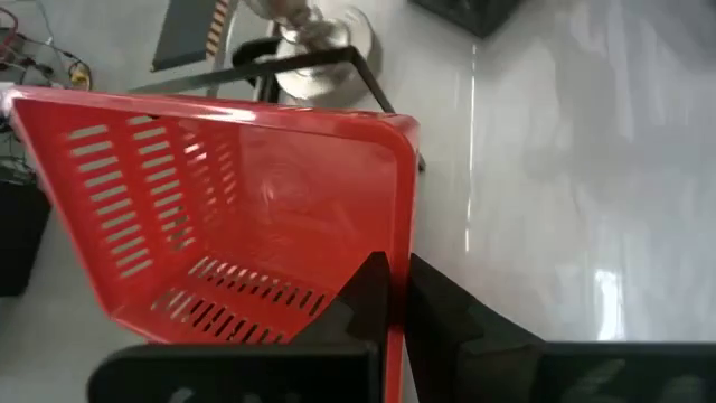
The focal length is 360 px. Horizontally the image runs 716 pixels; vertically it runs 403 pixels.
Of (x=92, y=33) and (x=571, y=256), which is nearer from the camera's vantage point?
(x=571, y=256)

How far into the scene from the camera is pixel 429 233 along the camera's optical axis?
13.47 inches

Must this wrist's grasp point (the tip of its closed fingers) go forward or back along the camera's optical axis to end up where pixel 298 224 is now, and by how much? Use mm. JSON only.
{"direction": "forward", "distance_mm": 76}

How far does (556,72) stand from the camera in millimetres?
338

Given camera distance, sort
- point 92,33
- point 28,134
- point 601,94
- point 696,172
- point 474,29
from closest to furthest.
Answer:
point 28,134, point 696,172, point 601,94, point 474,29, point 92,33

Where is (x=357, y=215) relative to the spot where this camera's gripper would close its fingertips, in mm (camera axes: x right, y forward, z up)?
(-12, 61, 14)

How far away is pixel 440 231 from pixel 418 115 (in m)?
0.126

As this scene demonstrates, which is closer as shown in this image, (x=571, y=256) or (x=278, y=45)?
(x=571, y=256)

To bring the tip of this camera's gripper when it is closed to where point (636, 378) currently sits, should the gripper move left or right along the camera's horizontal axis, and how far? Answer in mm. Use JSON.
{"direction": "right", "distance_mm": 17}

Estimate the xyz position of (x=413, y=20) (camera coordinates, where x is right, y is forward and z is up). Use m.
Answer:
(0.060, 0.417, 0.213)

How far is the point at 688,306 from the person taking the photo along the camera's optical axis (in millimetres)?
255

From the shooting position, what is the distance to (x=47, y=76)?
232.3 centimetres

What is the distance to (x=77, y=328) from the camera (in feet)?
5.414

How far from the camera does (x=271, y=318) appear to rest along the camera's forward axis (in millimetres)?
170

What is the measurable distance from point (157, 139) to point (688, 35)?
0.411 meters

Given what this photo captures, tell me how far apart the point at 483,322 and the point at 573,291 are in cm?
26.8

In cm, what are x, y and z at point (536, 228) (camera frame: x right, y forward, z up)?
(14.9, 30.8, -2.1)

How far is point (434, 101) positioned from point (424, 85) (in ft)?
0.078

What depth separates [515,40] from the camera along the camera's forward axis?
362mm

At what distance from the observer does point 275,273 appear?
19.4 cm

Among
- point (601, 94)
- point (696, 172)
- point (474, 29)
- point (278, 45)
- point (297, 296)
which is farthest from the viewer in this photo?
point (278, 45)

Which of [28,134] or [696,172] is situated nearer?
[28,134]

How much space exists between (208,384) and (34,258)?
255.0 centimetres

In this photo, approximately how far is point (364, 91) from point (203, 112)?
1.092 ft

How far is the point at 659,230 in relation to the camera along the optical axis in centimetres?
27.4

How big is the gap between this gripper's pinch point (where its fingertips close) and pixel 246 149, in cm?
11.3

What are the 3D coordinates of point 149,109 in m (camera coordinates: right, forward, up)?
(-0.061, 0.103, 0.027)
